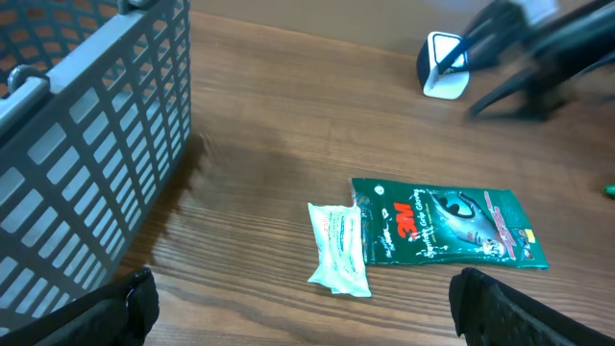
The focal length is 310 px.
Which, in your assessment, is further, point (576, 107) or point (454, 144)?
point (576, 107)

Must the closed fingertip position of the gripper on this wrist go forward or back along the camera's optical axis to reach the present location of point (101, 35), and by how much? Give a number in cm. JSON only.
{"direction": "forward", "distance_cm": 12.6}

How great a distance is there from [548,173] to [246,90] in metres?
0.601

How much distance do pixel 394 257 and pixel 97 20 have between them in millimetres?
477

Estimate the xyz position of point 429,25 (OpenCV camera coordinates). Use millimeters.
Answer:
(273, -335, 699)

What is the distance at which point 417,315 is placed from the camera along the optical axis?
0.398 metres

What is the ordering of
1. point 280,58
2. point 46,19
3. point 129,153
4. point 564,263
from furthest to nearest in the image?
point 280,58
point 564,263
point 46,19
point 129,153

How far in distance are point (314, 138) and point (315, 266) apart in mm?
226

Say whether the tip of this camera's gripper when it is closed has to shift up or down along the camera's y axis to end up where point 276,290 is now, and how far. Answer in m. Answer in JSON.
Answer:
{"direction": "down", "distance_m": 0.111}

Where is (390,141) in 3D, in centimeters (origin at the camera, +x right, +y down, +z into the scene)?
(15.1, -5.9, 57.2)

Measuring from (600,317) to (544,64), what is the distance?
39.8cm

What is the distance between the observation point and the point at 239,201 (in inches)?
17.69

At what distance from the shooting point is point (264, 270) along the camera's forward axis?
39.9cm

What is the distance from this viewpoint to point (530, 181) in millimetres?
577

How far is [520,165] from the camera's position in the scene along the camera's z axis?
596mm

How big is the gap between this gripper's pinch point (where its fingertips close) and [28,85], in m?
0.186

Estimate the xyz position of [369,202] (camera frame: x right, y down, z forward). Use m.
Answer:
(0.092, 0.043, 0.473)

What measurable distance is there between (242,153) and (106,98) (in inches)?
10.68

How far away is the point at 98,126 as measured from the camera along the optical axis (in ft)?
0.778

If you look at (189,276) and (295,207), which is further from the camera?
(295,207)

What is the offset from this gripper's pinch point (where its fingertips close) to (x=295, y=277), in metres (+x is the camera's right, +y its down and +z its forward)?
(-0.016, 0.099, 0.305)

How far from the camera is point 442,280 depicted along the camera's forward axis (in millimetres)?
432

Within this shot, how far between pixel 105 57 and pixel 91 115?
1.70 inches

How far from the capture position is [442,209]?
48.6 cm

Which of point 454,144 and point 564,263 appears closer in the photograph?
point 564,263

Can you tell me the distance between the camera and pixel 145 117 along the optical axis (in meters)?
0.308

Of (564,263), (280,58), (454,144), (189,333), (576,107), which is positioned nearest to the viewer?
(189,333)
